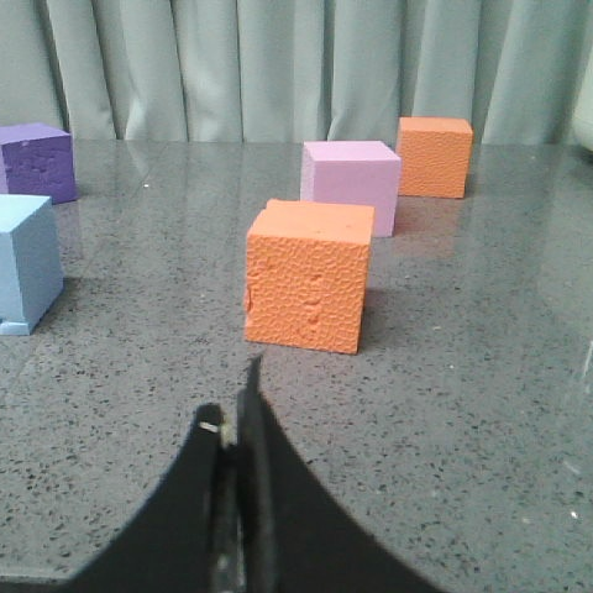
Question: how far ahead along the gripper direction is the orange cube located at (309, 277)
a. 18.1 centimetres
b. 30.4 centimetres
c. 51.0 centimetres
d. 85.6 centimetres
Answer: a.

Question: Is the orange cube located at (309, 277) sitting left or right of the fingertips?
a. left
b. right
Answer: b.

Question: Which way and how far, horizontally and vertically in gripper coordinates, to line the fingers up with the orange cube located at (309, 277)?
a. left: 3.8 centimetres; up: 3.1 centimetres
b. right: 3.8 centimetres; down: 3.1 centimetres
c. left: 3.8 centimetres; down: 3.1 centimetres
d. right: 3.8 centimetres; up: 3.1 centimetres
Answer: b.

